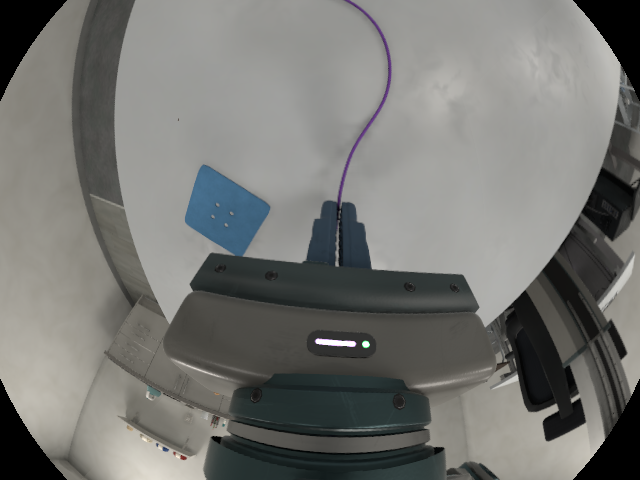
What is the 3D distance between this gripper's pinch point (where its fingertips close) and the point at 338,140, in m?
0.063

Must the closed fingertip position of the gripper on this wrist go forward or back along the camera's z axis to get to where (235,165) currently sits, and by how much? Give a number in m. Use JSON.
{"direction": "forward", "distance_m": 0.020}

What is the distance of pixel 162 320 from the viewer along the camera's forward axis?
1.707m

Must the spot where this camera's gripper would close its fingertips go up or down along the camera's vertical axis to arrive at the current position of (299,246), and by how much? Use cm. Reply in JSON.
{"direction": "down", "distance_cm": 2.8}

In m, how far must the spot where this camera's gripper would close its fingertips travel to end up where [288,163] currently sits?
0.065

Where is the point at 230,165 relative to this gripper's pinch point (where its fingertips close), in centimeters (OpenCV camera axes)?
(-10.0, -5.1, 2.0)

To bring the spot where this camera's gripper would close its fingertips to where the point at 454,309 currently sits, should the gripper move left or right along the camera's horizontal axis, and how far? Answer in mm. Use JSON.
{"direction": "right", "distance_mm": 34}

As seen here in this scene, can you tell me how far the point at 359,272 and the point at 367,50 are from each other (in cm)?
16.7

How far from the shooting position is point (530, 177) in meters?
0.148

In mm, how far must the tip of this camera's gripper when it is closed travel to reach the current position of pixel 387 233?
77

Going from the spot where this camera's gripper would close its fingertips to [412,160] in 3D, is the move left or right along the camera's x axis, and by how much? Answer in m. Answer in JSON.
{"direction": "right", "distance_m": 0.068}

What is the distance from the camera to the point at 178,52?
109 millimetres

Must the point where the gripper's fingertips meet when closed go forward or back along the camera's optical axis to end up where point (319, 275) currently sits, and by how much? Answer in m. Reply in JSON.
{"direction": "back", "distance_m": 0.088}

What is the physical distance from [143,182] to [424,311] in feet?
1.011

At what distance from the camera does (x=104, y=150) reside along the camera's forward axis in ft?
2.756

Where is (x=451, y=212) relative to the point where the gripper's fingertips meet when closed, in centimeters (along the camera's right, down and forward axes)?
(12.4, -0.8, 2.8)

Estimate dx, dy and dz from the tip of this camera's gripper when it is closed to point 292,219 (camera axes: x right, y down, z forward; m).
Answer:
(-0.042, 0.000, 0.050)

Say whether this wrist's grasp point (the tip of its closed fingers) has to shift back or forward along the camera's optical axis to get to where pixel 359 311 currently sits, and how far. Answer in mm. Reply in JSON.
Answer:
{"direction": "back", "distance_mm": 98}

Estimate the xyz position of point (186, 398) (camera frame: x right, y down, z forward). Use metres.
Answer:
(-1.195, 1.419, 1.226)

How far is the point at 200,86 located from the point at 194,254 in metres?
0.213
